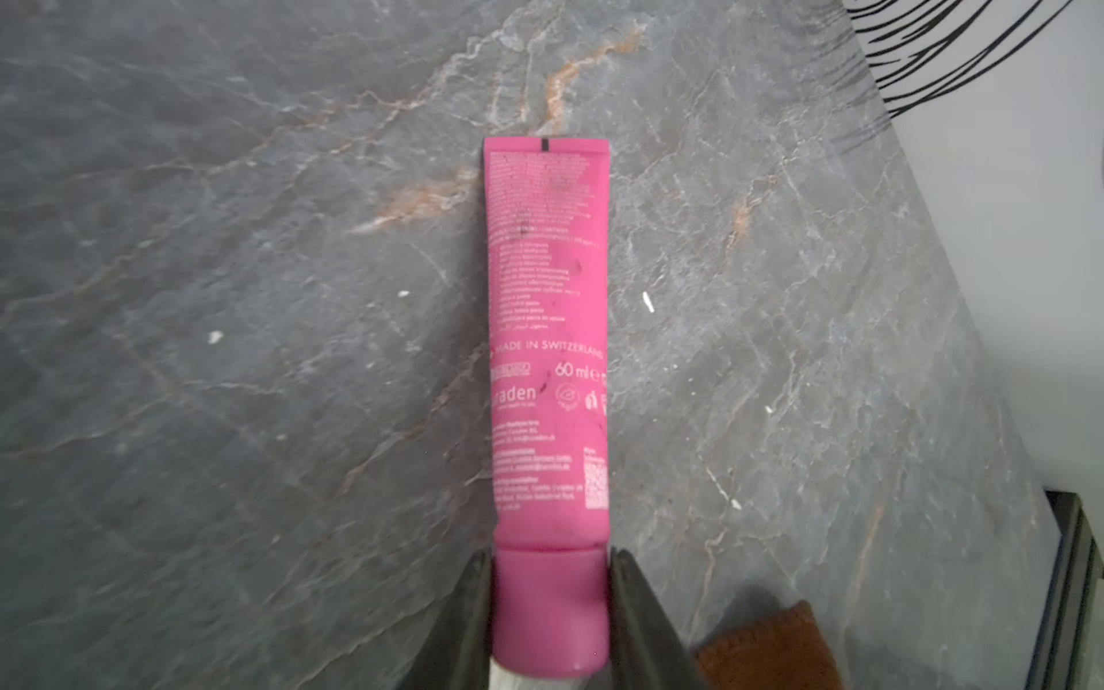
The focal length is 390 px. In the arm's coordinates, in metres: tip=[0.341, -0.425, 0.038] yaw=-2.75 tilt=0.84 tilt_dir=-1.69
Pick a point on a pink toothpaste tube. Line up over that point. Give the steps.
Pink toothpaste tube: pixel (547, 334)
Where the gripper would land: (549, 566)
Gap right in the image: about -0.002 m
Gap up in the image: about 0.055 m
Image right, in the arm's axes = (cos(yaw), sin(yaw)) = (cos(-2.75), sin(-2.75)) = (-0.924, -0.382)
Image up, in the arm's axes = (-sin(yaw), cos(yaw)) = (0.382, -0.924)
Move = gap right * image right + gap up * image up = -0.002 * (-0.924, -0.382) + 0.055 * (0.382, -0.924) = (0.023, -0.050) m
Target = tip + move = (0.341, -0.425) + (0.023, -0.050) = (0.364, -0.475) m
Distance to move = sqrt(0.023^2 + (-0.050)^2) = 0.055 m
Lined up before the move (within 0.02 m)? 0.055 >= 0.02, so no
